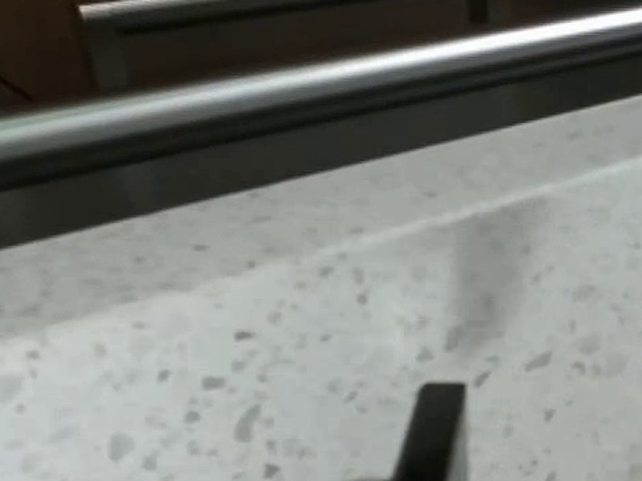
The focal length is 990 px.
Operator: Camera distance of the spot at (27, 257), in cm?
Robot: 15.6 cm
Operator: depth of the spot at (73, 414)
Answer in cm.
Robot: 14.1 cm
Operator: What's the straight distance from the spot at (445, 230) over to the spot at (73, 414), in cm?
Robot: 6.1 cm
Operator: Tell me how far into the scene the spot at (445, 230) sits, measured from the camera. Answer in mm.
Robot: 160 mm
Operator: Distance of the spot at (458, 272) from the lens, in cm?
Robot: 16.4 cm
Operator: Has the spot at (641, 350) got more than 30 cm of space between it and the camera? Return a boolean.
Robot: false
